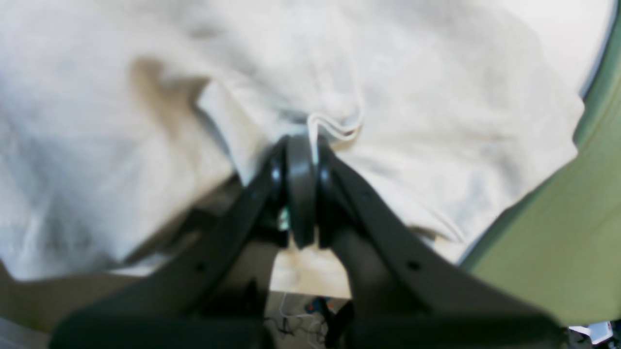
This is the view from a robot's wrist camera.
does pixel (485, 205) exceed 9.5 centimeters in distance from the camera Yes
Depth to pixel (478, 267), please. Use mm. 197 millimeters
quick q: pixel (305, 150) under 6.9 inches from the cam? Yes
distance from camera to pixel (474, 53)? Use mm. 121 millimeters
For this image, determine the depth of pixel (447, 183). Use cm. 14.3 centimeters
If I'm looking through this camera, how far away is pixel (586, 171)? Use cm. 18.3 centimeters
